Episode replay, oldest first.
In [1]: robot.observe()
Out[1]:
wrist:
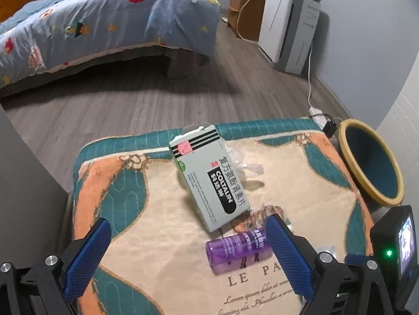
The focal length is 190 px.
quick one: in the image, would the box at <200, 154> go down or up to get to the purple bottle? down
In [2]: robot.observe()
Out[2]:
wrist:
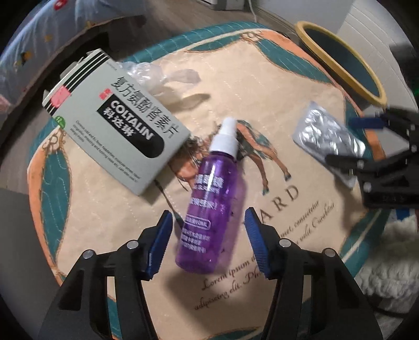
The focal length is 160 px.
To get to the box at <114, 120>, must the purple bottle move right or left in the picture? left
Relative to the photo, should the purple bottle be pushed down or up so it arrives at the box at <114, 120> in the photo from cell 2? up
